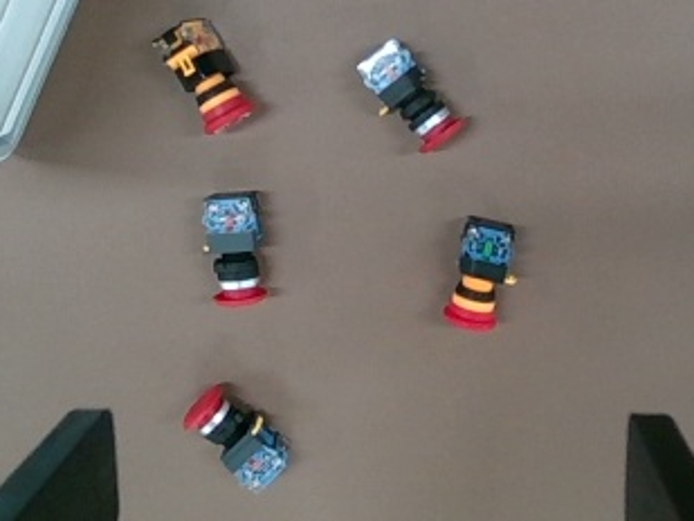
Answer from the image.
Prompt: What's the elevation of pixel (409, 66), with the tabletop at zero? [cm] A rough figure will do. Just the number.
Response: 2

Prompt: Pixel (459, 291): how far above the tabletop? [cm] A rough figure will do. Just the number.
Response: 2

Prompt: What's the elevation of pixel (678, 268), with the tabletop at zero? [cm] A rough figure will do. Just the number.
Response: 0

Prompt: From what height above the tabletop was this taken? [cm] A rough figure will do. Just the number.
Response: 62

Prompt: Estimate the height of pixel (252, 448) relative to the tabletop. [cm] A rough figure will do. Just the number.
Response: 2

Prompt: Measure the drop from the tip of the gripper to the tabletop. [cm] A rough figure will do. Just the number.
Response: 46

